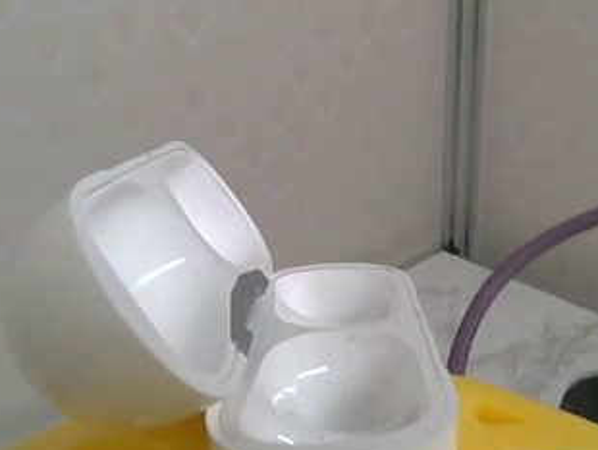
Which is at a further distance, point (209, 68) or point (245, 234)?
point (209, 68)

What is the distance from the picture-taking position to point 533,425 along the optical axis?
74 mm

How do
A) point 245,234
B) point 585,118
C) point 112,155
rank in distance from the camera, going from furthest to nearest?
1. point 585,118
2. point 112,155
3. point 245,234

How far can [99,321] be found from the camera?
66 mm

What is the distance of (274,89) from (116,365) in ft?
2.254

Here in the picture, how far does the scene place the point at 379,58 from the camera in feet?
2.723

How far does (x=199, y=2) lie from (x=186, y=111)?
95mm

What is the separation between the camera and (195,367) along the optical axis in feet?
0.223

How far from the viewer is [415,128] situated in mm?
915

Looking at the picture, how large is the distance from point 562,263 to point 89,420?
91.6 cm

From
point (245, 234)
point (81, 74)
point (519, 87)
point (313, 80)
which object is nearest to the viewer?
point (245, 234)

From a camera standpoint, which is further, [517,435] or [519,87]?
[519,87]

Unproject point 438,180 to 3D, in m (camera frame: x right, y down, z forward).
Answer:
(0.184, -0.059, 0.983)

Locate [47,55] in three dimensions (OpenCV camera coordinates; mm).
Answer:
(-190, -129, 573)

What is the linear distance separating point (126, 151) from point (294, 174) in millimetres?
206

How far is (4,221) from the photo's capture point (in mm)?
597

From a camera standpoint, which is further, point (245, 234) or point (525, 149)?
point (525, 149)

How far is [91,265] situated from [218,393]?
0.016 metres

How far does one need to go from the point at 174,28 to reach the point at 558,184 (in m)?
0.500

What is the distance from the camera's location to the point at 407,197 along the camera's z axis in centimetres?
94.7

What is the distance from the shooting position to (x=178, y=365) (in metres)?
0.067

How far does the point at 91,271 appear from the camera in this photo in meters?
0.066

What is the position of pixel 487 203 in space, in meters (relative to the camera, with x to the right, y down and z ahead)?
(0.247, -0.028, 0.984)
